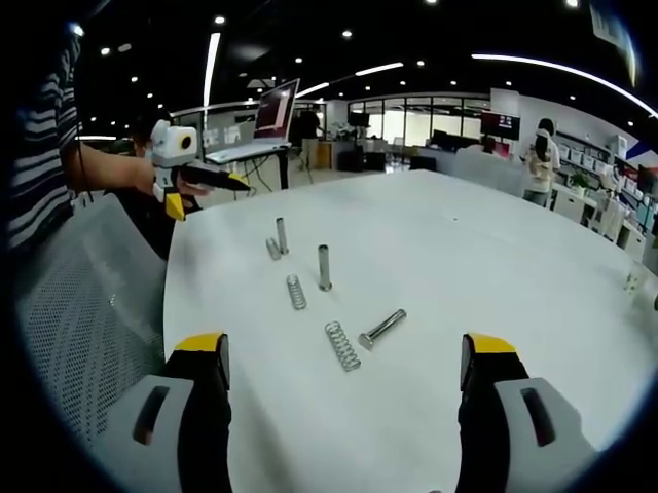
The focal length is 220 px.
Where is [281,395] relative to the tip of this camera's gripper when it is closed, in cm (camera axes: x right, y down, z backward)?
(-5.0, 6.4, -1.6)

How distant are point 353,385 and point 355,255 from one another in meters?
0.21

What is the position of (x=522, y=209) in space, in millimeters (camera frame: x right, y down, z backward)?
(714, -130, -609)

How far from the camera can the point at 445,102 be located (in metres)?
4.20

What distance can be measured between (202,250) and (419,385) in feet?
1.33

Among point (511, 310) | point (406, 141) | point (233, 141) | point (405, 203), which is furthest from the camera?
point (406, 141)

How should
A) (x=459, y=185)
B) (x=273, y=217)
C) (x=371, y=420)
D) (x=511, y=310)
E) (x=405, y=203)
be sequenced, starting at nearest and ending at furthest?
(x=371, y=420), (x=511, y=310), (x=273, y=217), (x=405, y=203), (x=459, y=185)

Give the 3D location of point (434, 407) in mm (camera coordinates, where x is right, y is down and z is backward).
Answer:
(77, 132, -125)

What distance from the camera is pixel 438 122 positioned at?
4.51m

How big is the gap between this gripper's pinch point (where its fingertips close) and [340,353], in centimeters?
7.0

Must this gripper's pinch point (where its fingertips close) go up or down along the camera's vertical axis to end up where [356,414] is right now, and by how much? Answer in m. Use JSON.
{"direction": "down", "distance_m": 0.070}

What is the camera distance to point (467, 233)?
40.8cm

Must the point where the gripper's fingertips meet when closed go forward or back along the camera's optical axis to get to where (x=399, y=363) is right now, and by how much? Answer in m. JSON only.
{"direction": "forward", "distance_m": 0.044}

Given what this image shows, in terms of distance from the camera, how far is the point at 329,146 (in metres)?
4.87

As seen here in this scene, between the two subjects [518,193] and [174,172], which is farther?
[518,193]

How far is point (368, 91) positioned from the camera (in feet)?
16.26

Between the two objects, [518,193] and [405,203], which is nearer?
[405,203]

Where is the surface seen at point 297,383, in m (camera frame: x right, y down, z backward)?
(-0.034, 0.119, -0.153)

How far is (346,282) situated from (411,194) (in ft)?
1.60

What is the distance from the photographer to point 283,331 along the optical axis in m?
0.21

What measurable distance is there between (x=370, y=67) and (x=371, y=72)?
0.18 meters

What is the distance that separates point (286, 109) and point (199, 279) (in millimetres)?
640

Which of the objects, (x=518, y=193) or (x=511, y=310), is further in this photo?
(x=518, y=193)

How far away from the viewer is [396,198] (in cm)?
61.9

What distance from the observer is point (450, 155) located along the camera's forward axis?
3819mm

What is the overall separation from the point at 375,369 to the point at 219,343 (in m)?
0.14

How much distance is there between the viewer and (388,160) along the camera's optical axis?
17.081ft
